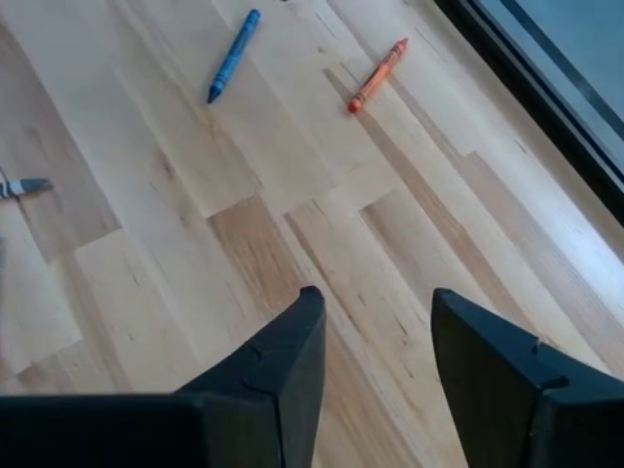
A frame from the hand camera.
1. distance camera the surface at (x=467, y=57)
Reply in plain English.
The surface at (x=467, y=57) sits 0.356 meters from the camera.
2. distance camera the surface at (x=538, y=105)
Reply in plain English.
The surface at (x=538, y=105) sits 0.338 meters from the camera.
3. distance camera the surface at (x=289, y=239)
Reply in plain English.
The surface at (x=289, y=239) sits 0.276 meters from the camera.
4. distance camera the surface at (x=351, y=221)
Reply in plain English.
The surface at (x=351, y=221) sits 0.287 meters from the camera.
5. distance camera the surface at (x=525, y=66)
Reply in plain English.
The surface at (x=525, y=66) sits 0.342 meters from the camera.
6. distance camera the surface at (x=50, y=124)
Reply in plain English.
The surface at (x=50, y=124) sits 0.281 meters from the camera.
